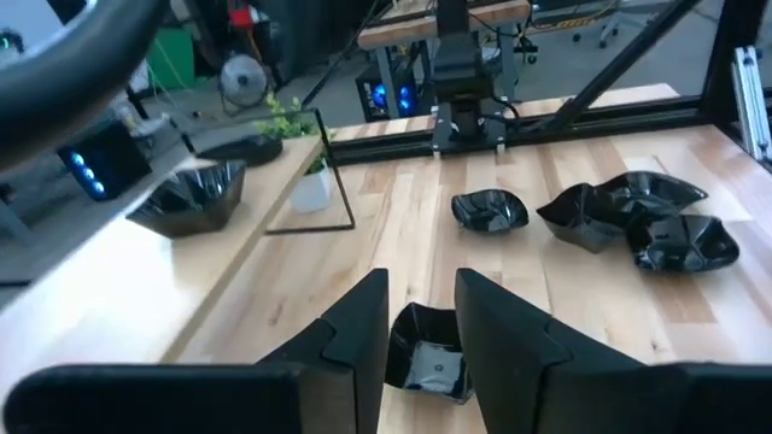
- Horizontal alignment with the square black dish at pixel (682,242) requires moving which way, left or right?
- Right
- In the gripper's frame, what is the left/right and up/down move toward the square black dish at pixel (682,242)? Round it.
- 0.28 metres right / 0.09 metres down
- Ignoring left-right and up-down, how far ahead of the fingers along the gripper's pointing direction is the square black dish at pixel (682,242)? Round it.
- 0.25 metres
